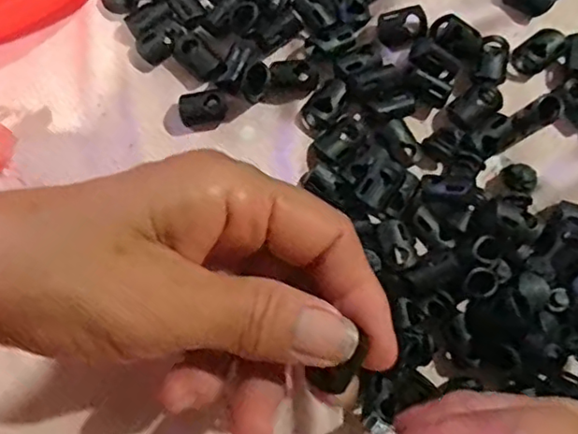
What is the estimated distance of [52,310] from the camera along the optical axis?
0.485 ft

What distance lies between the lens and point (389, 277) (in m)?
0.23

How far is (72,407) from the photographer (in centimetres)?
21.8

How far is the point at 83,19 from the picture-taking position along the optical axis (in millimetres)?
238

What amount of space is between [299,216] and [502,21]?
0.14 m

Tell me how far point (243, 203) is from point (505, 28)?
0.518 ft

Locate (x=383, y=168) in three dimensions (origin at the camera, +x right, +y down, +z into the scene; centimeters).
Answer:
(3.5, -2.0, 23.2)

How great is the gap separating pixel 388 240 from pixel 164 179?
4.07 inches

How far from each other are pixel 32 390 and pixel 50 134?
0.331 feet

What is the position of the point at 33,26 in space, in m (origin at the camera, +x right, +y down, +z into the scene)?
(-0.113, -0.084, 0.236)

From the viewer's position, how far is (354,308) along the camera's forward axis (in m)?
0.19

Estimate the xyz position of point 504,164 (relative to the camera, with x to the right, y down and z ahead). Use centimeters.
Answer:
(8.7, -2.3, 25.3)

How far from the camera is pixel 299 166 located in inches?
9.50

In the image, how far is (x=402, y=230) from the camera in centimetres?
23.6

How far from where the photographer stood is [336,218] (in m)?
0.19

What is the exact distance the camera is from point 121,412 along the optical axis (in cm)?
22.2
